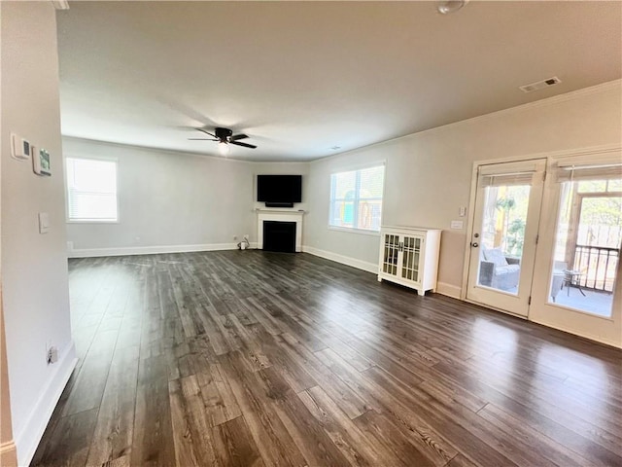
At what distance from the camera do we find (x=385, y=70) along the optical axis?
98.3 inches

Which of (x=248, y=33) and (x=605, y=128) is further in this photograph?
(x=605, y=128)

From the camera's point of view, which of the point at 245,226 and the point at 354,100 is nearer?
the point at 354,100

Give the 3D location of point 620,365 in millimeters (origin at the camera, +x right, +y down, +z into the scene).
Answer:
(2760, 1174, 2322)

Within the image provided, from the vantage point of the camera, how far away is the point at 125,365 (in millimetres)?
2135

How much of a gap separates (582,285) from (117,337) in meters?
4.98

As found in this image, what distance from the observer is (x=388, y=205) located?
5.21 metres

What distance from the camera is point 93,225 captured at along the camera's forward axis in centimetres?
601

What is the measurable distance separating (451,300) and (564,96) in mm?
2823

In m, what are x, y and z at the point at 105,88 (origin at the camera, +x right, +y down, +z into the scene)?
(-2.42, -1.71, 3.06)

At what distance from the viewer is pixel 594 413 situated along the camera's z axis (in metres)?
1.75

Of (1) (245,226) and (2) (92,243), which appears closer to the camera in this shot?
(2) (92,243)

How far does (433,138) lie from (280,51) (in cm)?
306

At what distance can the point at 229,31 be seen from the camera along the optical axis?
2016mm

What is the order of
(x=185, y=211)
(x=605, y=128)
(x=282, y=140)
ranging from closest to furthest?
(x=605, y=128) → (x=282, y=140) → (x=185, y=211)

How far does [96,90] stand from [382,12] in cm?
338

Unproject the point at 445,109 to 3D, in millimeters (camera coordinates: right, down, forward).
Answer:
(1771, -1630, 3426)

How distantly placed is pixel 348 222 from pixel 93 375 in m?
5.25

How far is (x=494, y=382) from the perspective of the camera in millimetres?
2033

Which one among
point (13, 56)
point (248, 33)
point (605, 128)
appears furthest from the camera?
point (605, 128)

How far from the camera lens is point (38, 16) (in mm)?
1550

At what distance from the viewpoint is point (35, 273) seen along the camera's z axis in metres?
1.51

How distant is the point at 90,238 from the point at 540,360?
319 inches
